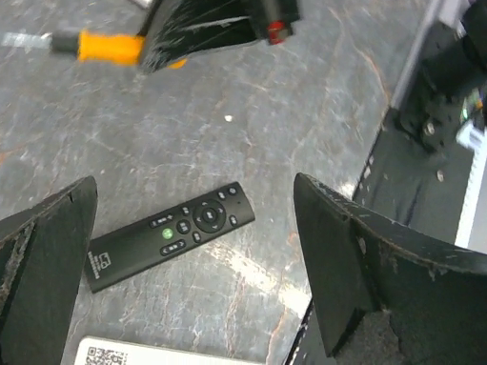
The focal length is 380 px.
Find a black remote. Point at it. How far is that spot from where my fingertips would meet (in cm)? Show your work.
Where the fingertips would meet: pixel (193, 186), depth: about 14.9 cm
Black remote: pixel (153, 240), depth: about 30.7 cm
Ahead = object depth - fingertip depth = 30.7 - 14.9 = 15.8 cm
Right of the fingertips: about -3.5 cm
Down from the fingertips: about 6.6 cm
Total distance = sqrt(ahead^2 + right^2 + down^2) = sqrt(15.8^2 + (-3.5)^2 + 6.6^2) = 17.5 cm
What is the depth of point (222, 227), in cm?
32.4
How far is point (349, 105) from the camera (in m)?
0.425
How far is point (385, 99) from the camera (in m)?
0.440
